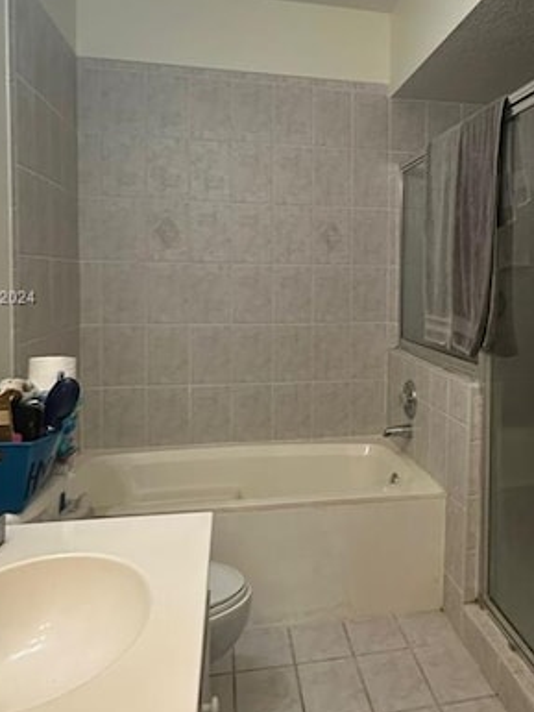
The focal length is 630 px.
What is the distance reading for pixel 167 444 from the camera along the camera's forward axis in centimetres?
315

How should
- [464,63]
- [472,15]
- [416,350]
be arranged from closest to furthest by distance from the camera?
1. [472,15]
2. [464,63]
3. [416,350]

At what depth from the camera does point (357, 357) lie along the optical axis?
3.17 meters

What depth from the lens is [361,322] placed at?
315 centimetres

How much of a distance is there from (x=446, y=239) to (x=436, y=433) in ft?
2.69

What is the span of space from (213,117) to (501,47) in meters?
1.37

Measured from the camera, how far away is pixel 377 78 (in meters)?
3.00

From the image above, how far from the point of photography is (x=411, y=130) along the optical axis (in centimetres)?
304

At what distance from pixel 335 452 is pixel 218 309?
89 centimetres

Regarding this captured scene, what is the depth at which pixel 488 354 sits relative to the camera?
222 cm

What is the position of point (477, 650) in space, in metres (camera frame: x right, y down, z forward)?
(0.74, 0.99, 2.15)

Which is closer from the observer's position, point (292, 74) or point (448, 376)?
point (448, 376)

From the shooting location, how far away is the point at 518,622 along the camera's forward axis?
2035 millimetres

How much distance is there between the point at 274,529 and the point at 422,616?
0.68 metres

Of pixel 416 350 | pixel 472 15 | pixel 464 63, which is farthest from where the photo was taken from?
pixel 416 350

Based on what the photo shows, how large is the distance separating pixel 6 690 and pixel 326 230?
2371mm

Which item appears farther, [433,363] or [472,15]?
[433,363]

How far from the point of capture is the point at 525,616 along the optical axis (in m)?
1.99

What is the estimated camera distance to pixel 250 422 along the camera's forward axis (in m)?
3.17

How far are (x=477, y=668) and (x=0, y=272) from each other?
1970 millimetres

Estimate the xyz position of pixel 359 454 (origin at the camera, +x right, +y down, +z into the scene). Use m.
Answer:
(0.48, 0.46, 3.10)

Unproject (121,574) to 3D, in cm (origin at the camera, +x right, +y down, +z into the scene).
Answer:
(-24, 37, 121)

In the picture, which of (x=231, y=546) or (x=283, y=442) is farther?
(x=283, y=442)
